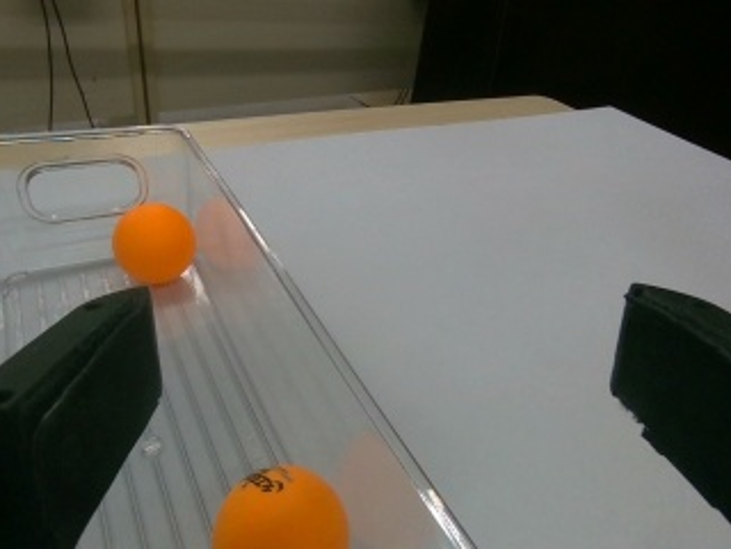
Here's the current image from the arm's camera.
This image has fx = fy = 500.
Tell me how much more distant the point at x=652, y=513 is than the tray located at x=332, y=353.
62 millimeters
Depth to the point at x=633, y=106, please.
1114 millimeters
780 millimeters — is the point at x=524, y=88 closer than that to the camera? Reply YES or NO.
NO
